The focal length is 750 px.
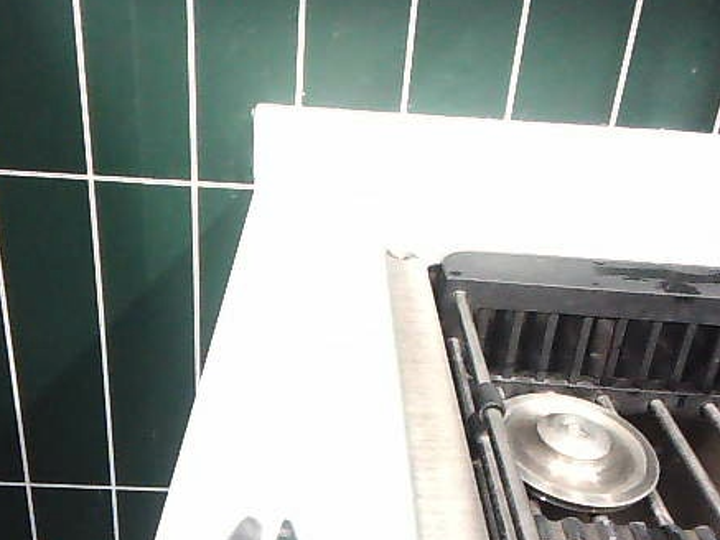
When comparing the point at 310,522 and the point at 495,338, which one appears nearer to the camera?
the point at 310,522

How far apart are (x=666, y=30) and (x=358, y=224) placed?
258 mm

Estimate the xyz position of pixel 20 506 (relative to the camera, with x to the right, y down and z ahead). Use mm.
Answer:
(-313, 218, 693)

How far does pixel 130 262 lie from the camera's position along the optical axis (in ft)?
1.934

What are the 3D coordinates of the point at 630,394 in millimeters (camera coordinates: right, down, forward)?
(162, 75, 459)

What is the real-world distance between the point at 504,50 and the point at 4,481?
57.2 cm

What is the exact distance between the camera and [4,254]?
0.584 metres

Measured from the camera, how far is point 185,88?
532mm

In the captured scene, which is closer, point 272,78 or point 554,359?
point 554,359

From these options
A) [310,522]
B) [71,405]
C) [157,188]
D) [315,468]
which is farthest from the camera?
[71,405]

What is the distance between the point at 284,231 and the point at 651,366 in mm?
238

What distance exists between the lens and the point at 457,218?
528 millimetres

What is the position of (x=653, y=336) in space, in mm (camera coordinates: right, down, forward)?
(170, 39, 442)

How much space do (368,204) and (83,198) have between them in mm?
220

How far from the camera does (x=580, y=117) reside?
0.552 m

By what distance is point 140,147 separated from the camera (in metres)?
0.549

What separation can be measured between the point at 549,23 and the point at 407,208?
161 millimetres

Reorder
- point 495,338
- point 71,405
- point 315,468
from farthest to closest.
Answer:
1. point 71,405
2. point 495,338
3. point 315,468

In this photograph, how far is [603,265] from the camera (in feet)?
1.491

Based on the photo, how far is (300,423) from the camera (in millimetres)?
303

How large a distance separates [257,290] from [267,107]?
191 mm

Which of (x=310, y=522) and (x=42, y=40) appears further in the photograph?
(x=42, y=40)

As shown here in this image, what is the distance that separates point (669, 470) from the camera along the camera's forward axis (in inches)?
16.20
